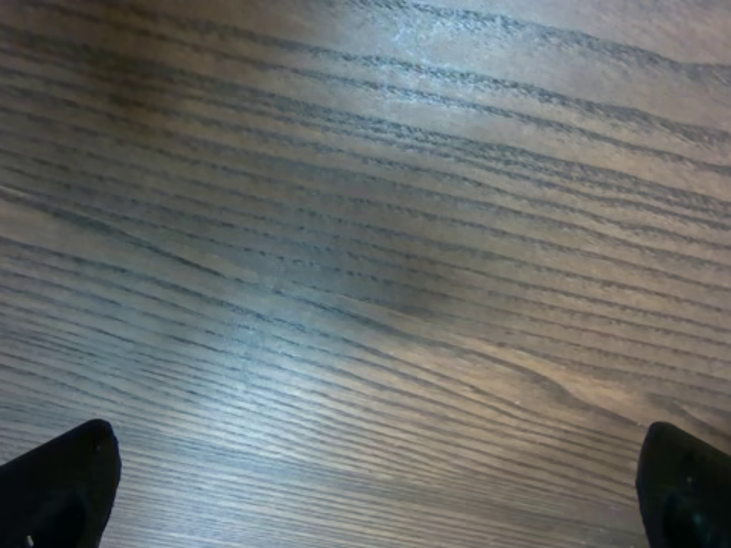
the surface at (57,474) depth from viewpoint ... 2.9 in
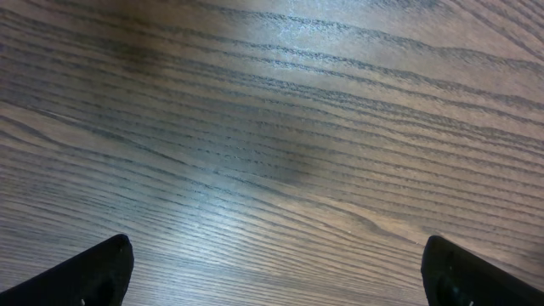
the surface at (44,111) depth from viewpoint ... 5.1 in
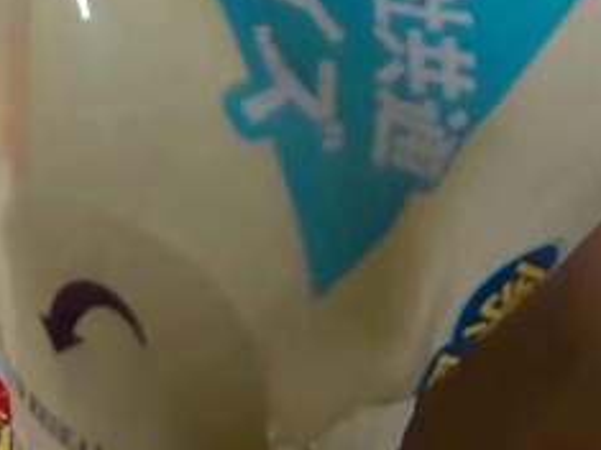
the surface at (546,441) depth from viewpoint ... 11.2 in
